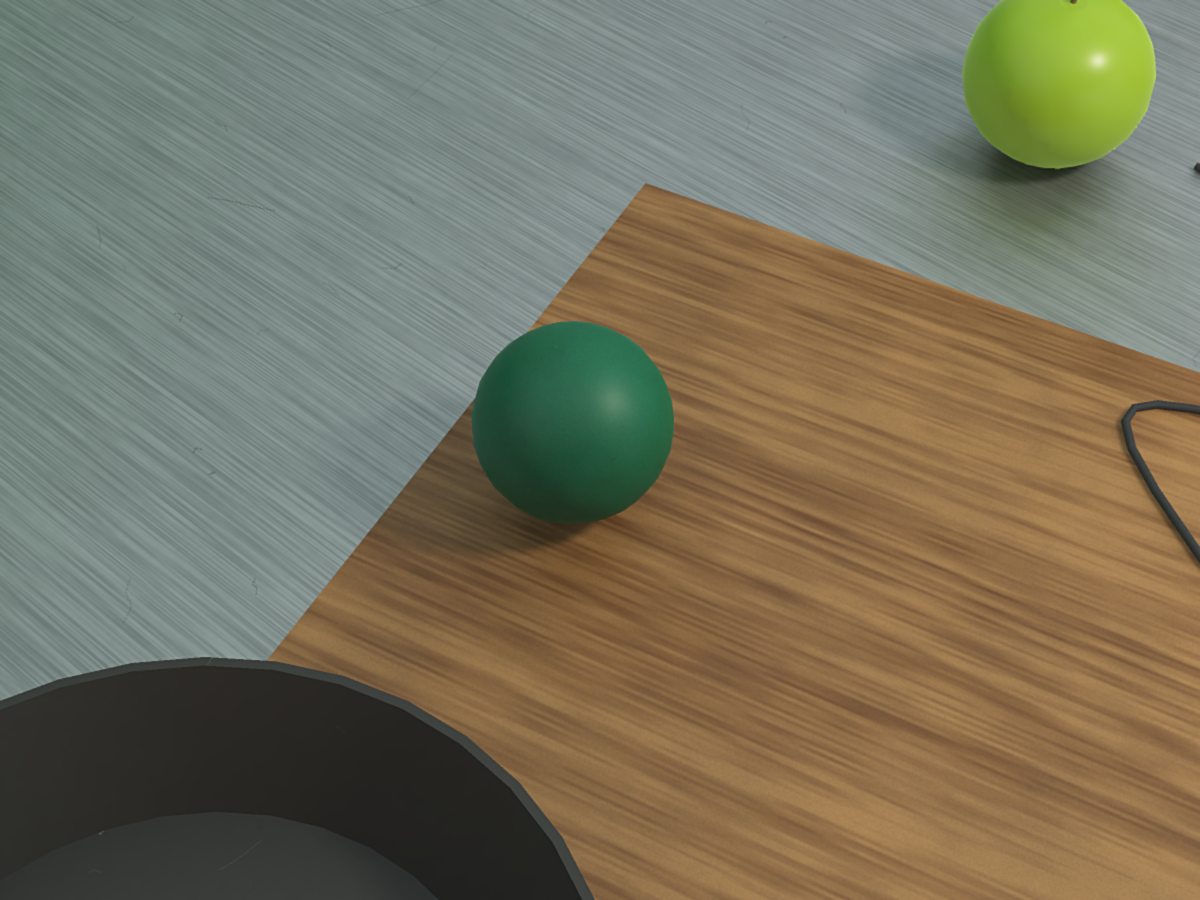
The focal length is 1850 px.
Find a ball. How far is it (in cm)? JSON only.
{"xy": [572, 422], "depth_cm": 57.6}
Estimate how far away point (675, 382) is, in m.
0.667
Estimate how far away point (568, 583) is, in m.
0.608
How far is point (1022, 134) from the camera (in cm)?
71.0
